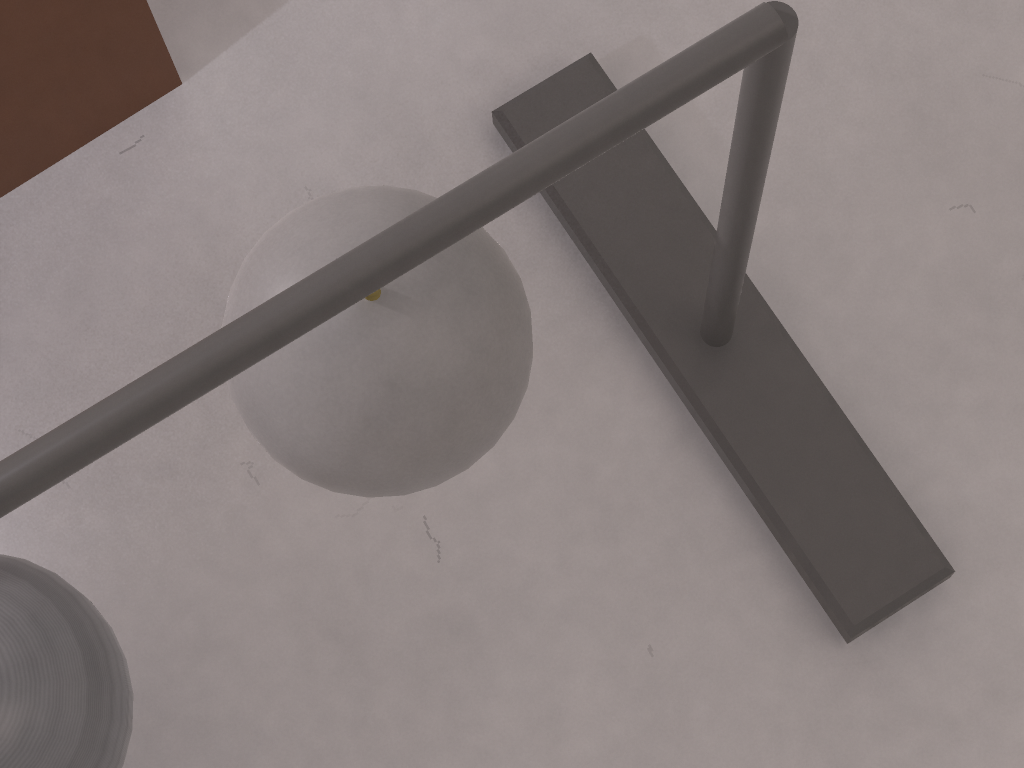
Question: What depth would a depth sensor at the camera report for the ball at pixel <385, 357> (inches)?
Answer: roughly 15.0 inches

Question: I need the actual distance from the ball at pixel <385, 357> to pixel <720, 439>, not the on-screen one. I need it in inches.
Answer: roughly 7.1 inches

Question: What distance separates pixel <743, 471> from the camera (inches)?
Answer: roughly 21.3 inches

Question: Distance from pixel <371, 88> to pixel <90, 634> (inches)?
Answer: roughly 7.4 inches

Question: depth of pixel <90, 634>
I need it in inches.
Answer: roughly 18.0 inches

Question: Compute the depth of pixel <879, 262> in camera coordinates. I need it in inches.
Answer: roughly 22.3 inches

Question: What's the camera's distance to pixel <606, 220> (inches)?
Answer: roughly 22.0 inches

